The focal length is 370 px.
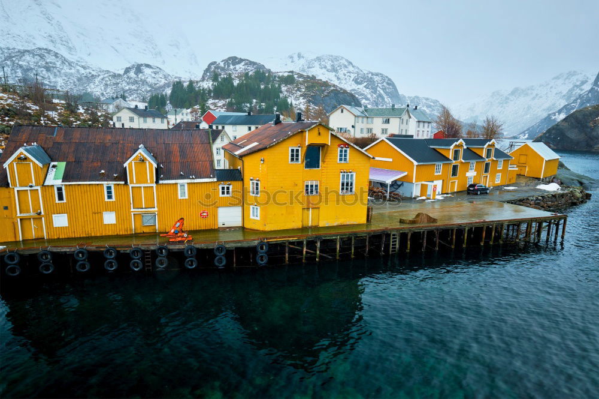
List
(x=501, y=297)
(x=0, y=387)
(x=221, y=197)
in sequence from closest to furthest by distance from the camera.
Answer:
(x=0, y=387), (x=501, y=297), (x=221, y=197)

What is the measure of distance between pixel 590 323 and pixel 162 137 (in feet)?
122

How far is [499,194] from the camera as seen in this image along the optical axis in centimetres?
5456

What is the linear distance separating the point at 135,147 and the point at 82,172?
4910 millimetres

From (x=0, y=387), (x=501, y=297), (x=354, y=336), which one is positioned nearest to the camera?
(x=0, y=387)

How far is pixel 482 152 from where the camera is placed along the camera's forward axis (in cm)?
5819

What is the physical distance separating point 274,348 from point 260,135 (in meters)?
24.2

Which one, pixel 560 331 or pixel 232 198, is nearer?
pixel 560 331

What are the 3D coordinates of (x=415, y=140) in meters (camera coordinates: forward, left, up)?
(55.38, -17.42, 8.82)

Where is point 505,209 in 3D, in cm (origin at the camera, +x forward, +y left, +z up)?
(4409, -2462, -115)

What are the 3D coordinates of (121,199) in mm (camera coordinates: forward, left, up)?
(31109, 14992, 0)

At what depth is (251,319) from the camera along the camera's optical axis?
24.2m

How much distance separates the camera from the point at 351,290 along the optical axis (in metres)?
29.0

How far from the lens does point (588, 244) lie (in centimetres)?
4025

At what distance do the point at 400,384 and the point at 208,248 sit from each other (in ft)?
58.1

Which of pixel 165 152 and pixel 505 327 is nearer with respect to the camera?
pixel 505 327

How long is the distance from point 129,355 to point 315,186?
66.8 feet

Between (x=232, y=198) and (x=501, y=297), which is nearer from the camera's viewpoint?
(x=501, y=297)

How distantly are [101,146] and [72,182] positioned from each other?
4.72 metres

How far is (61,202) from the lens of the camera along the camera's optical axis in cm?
2970

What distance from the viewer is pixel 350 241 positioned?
3556 centimetres

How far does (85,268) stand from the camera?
28500mm

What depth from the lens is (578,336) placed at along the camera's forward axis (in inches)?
907
